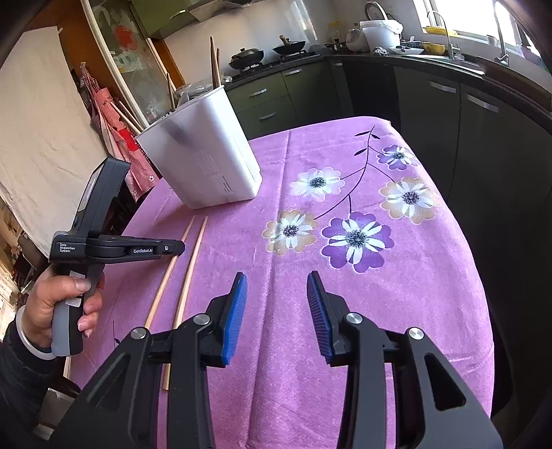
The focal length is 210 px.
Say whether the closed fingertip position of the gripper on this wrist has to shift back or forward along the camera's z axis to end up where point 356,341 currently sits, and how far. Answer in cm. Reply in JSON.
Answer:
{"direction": "back", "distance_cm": 6.3}

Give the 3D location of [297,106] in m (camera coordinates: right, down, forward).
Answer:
(0.196, -1.004, 1.546)

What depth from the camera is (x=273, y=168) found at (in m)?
0.338

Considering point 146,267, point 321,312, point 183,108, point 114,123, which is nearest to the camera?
point 321,312

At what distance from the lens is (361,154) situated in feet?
0.939

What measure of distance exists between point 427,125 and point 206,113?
0.875m

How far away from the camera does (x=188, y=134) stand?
0.224 metres

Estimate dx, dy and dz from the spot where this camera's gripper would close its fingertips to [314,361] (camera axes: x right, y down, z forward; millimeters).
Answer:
(29, 64, 6)

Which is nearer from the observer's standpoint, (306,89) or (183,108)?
(183,108)

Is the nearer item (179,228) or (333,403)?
(333,403)

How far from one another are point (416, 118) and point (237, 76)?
1547mm

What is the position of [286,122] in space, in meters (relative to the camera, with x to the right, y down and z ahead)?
(0.104, -0.891, 1.650)

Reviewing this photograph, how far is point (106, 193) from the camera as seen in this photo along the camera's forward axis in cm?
15.1

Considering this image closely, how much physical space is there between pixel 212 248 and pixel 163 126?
0.554 ft

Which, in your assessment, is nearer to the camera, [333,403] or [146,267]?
[333,403]

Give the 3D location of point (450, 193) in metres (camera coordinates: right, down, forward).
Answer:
(0.737, -0.144, 0.656)

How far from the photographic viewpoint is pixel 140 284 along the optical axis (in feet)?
0.861

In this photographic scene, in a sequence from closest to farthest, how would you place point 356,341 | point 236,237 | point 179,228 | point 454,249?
point 356,341
point 454,249
point 236,237
point 179,228

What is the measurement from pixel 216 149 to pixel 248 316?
0.624 feet

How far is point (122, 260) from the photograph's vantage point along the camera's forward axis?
0.159 metres

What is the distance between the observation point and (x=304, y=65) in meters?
1.292

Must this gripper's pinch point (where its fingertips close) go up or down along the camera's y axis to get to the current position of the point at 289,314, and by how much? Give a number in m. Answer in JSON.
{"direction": "down", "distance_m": 0.037}

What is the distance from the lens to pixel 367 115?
1.162 m

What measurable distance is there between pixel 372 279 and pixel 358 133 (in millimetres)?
280

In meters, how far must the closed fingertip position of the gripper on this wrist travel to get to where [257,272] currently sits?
0.084

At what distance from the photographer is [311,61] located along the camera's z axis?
1269mm

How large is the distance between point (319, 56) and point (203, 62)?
1121 mm
